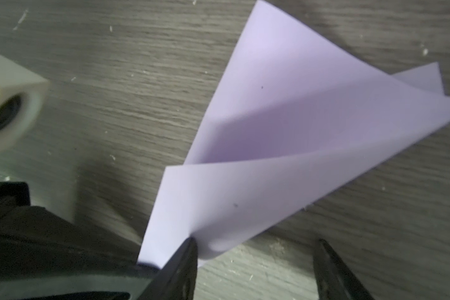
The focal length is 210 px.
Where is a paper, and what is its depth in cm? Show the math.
Position in the image: (278, 95)
Edge pixels: (240, 37), (330, 192)
Apparent size = √((330 - 240)² + (192 - 37)²) = 179 px
Physical size ≈ 7.6 cm
Depth = focal length · physical size / apparent size = 210 · 7.6 / 179 = 8.9 cm
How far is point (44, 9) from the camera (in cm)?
13.5
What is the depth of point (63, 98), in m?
0.138
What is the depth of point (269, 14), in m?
0.091
